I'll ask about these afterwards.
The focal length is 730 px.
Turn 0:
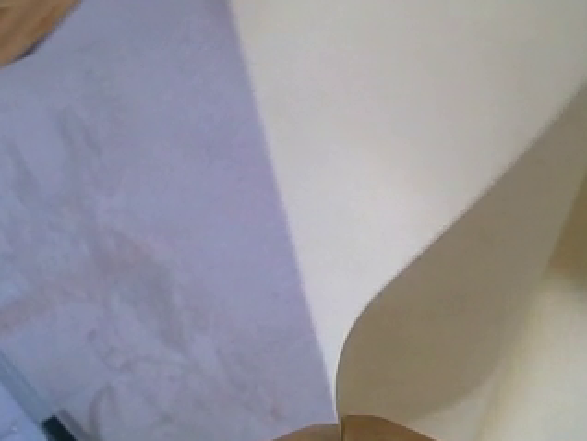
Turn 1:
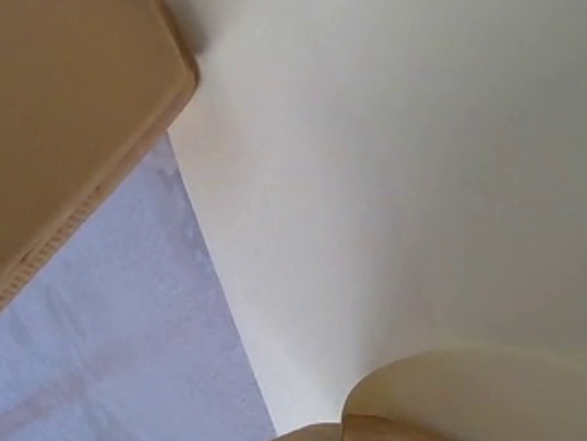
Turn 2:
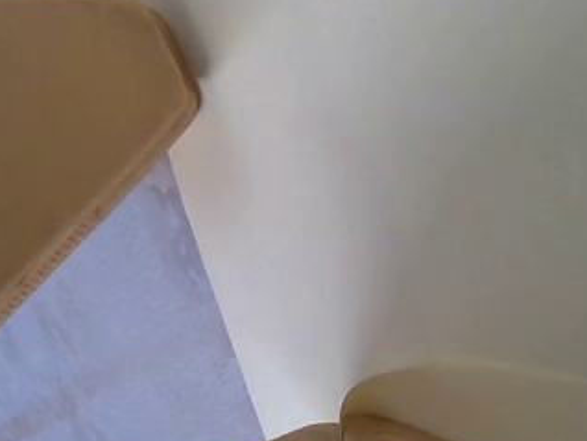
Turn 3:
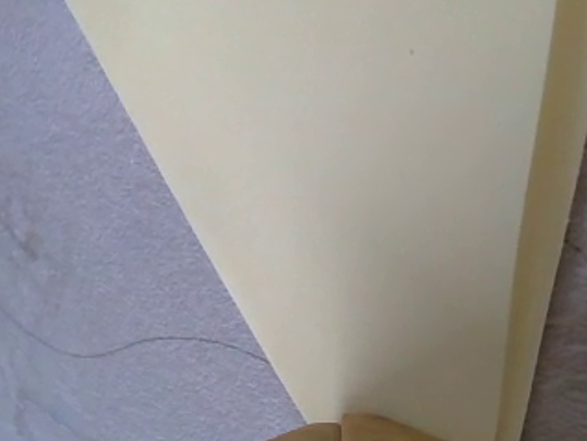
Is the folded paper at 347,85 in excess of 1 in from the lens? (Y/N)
Y.
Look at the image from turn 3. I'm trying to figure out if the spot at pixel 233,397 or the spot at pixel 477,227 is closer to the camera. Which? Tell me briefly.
The spot at pixel 477,227 is in front.
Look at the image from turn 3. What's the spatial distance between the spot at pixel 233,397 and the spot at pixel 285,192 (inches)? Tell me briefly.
~1.5 in
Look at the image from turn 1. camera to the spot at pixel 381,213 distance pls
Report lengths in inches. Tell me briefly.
The depth is 3.0 in.
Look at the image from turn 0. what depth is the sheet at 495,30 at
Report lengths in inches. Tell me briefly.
Roughly 3.6 in.
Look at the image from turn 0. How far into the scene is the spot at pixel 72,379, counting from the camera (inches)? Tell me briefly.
I'd say 16.7 in.
